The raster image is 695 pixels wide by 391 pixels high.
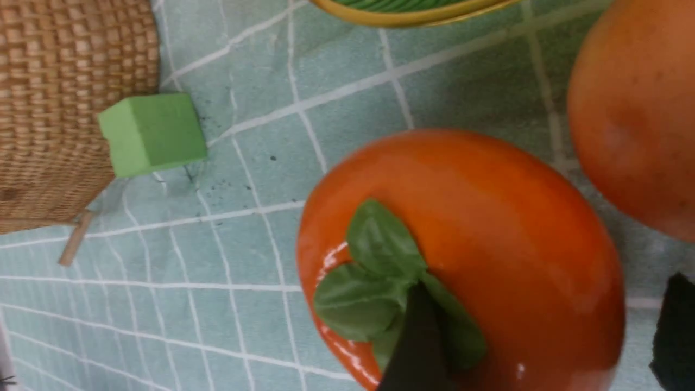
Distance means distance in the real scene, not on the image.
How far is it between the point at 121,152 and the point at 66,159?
4.9 cm

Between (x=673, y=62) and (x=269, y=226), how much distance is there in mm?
197

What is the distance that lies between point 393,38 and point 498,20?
4.0 centimetres

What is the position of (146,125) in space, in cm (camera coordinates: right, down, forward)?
(-10.5, -3.9, 24.6)

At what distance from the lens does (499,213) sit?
9.5cm

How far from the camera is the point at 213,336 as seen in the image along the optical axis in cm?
30.7

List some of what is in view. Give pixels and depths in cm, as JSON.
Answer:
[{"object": "potato", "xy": [635, 109], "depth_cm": 8.6}]

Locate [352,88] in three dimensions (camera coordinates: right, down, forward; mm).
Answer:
(-2, -45, 193)

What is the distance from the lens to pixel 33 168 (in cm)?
27.3

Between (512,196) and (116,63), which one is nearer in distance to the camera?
(512,196)

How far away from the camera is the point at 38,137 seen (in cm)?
24.9

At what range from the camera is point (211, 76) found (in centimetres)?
25.6

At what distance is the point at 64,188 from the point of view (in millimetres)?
326

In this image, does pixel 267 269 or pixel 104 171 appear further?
pixel 104 171

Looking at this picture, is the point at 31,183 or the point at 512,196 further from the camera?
the point at 31,183

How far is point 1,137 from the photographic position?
0.782ft

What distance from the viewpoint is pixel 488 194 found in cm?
9.6

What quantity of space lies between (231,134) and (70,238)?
17.4 centimetres
